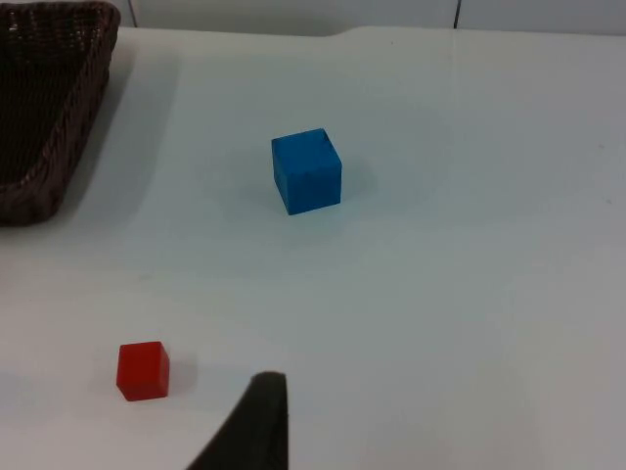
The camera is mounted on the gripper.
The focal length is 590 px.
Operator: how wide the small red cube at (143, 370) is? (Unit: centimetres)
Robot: 3.6
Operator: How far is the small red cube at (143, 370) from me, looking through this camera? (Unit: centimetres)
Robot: 40.0
